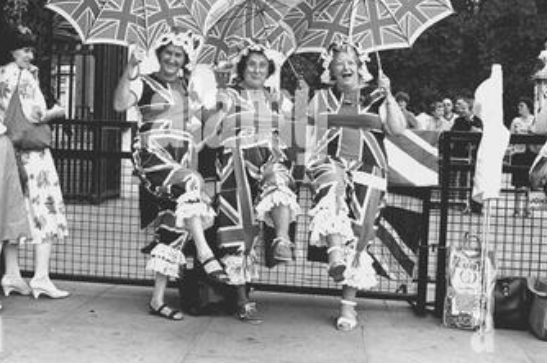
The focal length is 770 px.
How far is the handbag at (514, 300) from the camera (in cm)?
525.0
